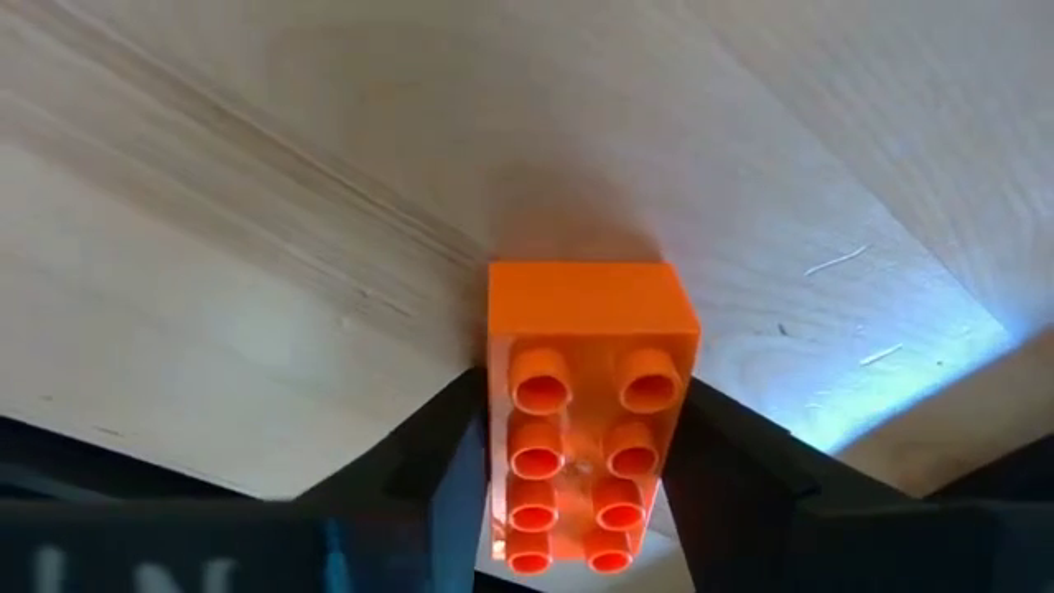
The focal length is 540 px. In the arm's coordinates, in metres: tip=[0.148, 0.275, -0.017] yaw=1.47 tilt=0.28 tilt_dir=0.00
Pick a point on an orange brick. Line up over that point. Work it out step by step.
Orange brick: at (588, 410)
Where the gripper would land: (580, 387)
Error right in the image ≈ -0.002 m
Error up in the image ≈ 0.015 m (measured parallel to the ground, though from here the point appears below the landing spot)
Image right, in the arm's axes = (cos(yaw), sin(yaw)) = (cos(1.47), sin(1.47)) = (0.101, 0.995)
Image up, in the arm's axes = (-sin(yaw), cos(yaw)) = (-0.995, 0.101)
Move = error right · image right + error up · image up = -0.002 · (0.101, 0.995) + 0.015 · (-0.995, 0.101) = (-0.015, 0.000) m
New position = tip + move = (0.148, 0.275) + (-0.015, 0.000) = (0.133, 0.275) m
Distance to move = √((-0.015)² + 0.000²) = 0.015 m
Lined up already (within 0.02 m)? 0.015 < 0.02, so yes
